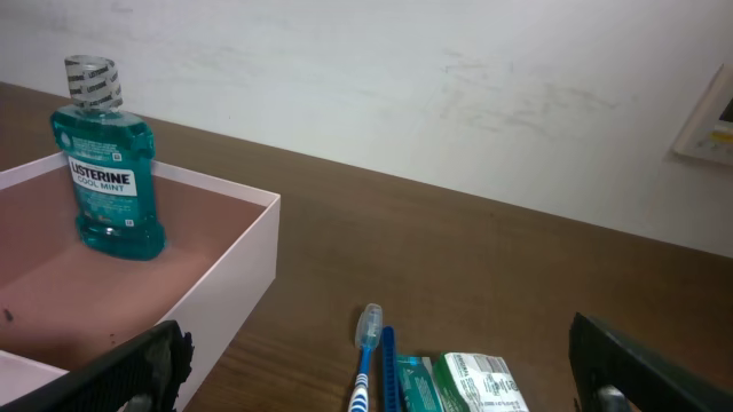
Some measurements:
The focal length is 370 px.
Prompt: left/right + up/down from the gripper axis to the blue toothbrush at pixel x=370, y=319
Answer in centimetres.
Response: 0.5 right / 14.5 down

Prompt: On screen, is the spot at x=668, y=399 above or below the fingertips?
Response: below

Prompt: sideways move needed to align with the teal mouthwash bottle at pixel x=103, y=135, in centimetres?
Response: 20.2 left

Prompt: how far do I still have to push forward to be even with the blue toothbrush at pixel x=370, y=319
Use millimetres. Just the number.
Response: 171

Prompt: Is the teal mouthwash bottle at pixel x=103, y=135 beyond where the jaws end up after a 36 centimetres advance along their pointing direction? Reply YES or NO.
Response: NO

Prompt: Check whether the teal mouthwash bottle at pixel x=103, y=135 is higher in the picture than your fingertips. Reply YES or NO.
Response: YES

